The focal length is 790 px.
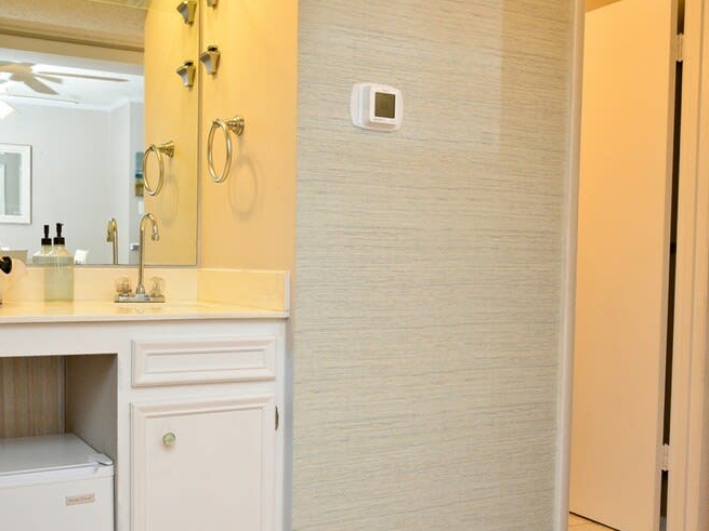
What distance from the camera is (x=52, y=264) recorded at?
247cm

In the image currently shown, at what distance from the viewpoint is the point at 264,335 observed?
2274mm

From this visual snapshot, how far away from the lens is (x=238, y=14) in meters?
2.59

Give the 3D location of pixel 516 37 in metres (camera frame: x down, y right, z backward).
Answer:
(-0.75, 0.52, -2.72)

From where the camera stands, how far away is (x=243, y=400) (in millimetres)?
2234

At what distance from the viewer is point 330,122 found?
7.63 ft

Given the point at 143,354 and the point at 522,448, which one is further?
the point at 522,448

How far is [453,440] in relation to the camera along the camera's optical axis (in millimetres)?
2585

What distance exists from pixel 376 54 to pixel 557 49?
0.75 meters

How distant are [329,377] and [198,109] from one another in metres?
1.14

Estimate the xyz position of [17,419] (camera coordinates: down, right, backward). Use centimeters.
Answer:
(49, -106, -238)

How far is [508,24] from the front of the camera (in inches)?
106

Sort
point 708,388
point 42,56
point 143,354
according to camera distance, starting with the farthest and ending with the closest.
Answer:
point 708,388 → point 42,56 → point 143,354

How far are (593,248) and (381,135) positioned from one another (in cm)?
157

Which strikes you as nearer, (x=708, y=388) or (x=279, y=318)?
(x=279, y=318)

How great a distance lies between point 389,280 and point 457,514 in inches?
31.9

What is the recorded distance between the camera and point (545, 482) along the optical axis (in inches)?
111

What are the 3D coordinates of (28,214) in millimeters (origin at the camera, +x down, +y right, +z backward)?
(-170, -1071, -2498)

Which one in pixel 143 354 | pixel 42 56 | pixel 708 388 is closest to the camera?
pixel 143 354

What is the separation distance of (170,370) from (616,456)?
218cm

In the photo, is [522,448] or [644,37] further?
[644,37]

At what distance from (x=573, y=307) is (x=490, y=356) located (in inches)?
15.2

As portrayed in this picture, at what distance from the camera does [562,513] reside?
9.34 feet
